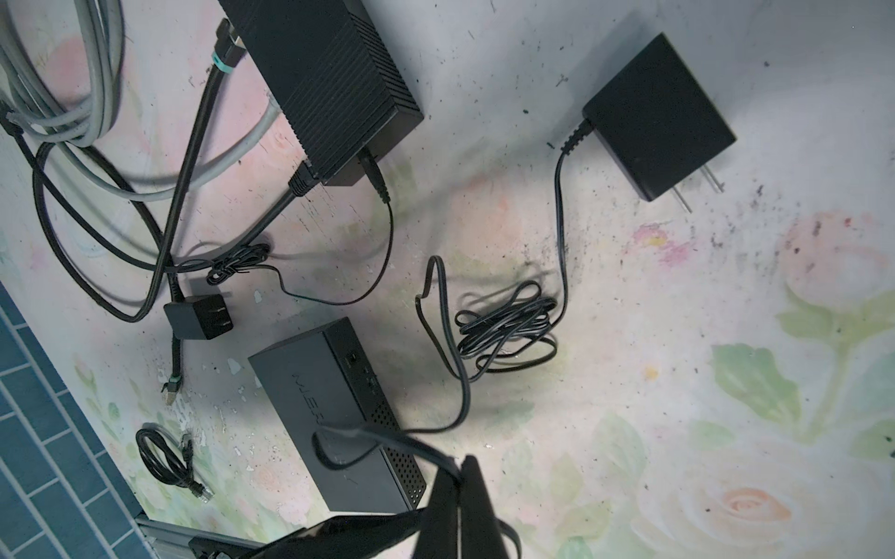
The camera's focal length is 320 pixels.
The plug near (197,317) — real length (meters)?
around 0.055 m

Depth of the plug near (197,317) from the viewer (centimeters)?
around 28.3 cm

